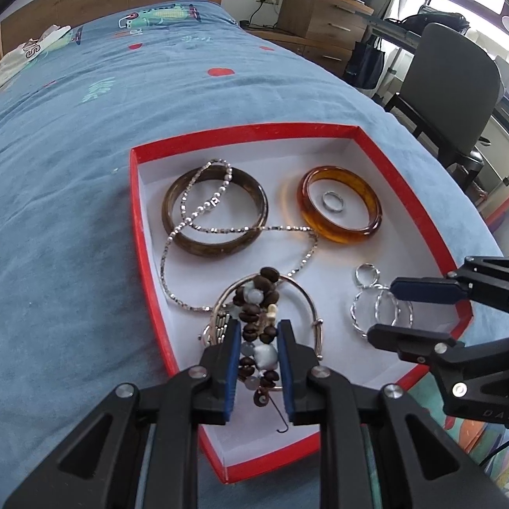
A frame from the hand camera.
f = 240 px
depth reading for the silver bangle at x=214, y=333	4.9 inches.
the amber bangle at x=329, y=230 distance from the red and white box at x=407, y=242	3.2 inches.
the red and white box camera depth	7.1 inches.
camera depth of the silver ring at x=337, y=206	7.5 inches.
